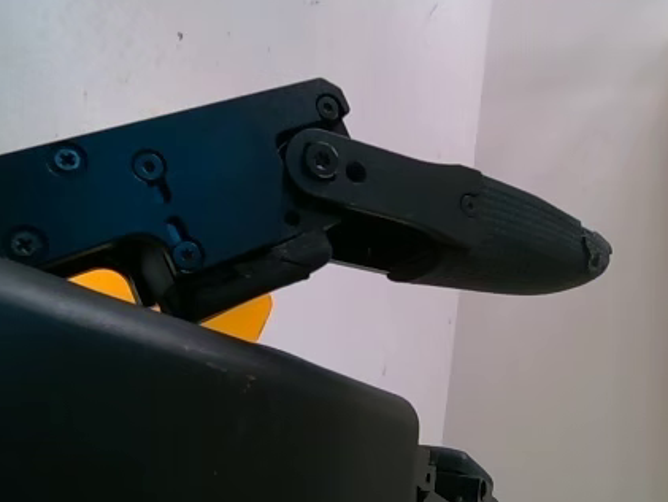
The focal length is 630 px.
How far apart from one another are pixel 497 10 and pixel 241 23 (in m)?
0.625

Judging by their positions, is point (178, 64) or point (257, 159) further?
point (178, 64)

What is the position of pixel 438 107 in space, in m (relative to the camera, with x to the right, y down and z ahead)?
(0.101, -0.137, 0.592)

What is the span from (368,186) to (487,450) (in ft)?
1.925

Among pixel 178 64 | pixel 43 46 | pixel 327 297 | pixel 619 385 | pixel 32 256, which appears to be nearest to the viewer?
pixel 32 256

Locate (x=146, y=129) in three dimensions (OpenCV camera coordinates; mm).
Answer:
(-24, -16, 82)

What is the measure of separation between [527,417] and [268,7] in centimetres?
47.8

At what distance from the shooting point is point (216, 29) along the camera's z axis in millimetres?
283

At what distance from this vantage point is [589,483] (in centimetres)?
58.5

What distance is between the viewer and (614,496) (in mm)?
575

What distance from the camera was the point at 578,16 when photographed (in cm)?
78.4

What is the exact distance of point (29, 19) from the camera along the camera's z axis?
7.72 inches

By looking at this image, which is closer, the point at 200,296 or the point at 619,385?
the point at 200,296

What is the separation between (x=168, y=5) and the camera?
0.253m

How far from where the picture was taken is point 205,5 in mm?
275

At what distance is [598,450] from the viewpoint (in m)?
0.593

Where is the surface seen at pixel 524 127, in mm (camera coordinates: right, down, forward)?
(235, -151, 755)

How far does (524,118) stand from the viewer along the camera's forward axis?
759 mm

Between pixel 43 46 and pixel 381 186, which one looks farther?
pixel 43 46

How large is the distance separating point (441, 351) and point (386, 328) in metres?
0.156

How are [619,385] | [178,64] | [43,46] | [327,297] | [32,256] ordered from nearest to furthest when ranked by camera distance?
[32,256] < [43,46] < [178,64] < [327,297] < [619,385]

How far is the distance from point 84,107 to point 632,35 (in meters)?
0.735
